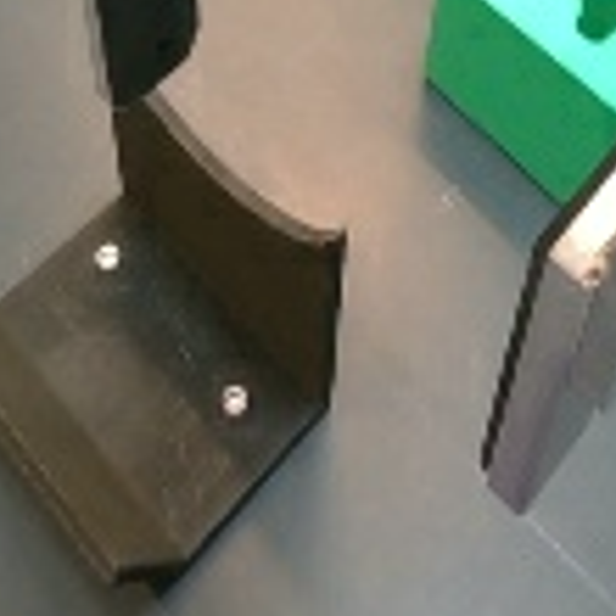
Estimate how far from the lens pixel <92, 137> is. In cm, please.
41.1 cm
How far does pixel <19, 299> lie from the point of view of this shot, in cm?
35.3 cm
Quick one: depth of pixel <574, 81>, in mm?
369 mm
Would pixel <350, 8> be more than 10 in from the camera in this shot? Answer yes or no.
yes
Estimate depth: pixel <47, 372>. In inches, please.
13.3 in
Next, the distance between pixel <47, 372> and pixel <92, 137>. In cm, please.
10.8 cm
